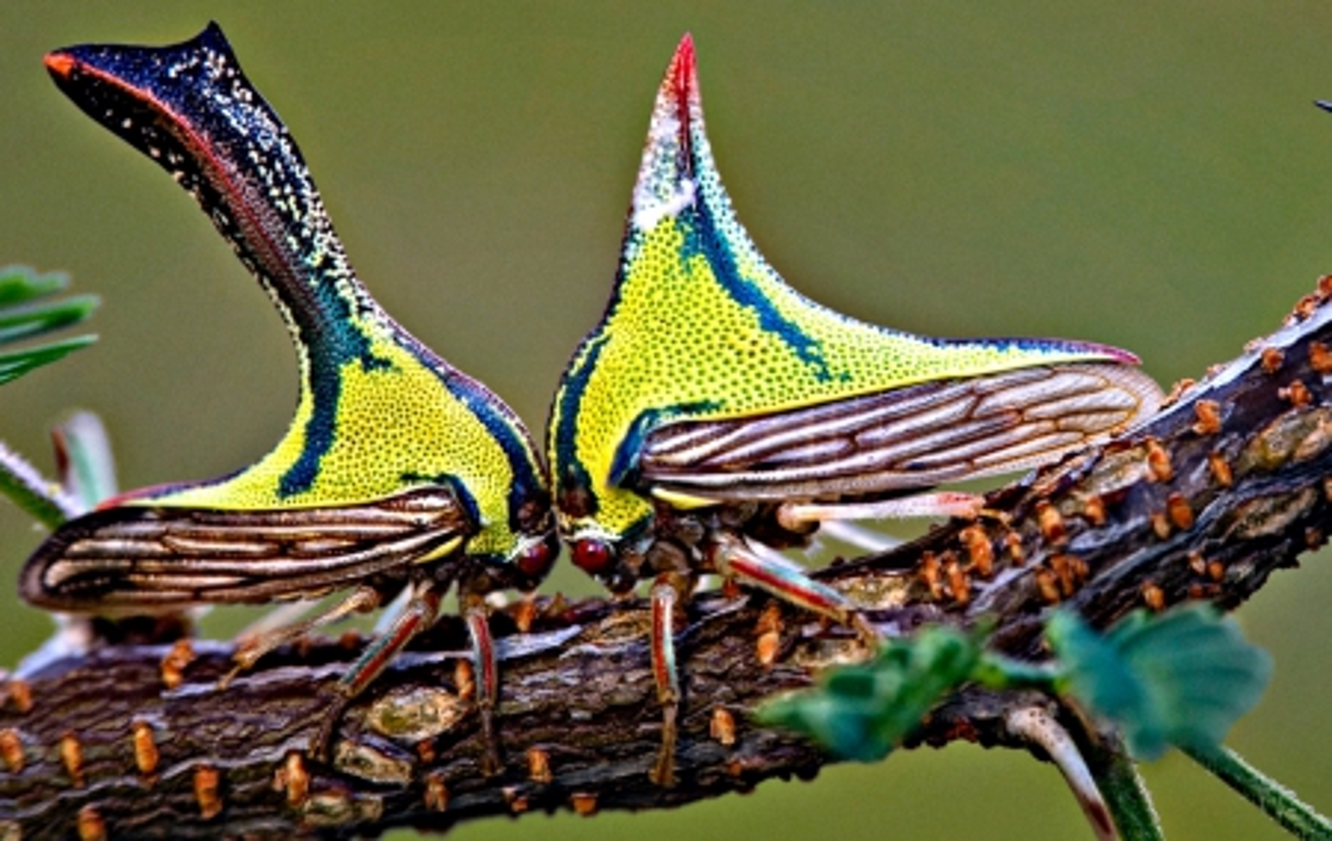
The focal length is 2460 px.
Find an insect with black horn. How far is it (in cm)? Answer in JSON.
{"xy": [353, 421], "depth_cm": 4.1}
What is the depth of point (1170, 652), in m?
0.027
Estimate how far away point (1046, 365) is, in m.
0.039
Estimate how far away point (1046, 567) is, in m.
0.036
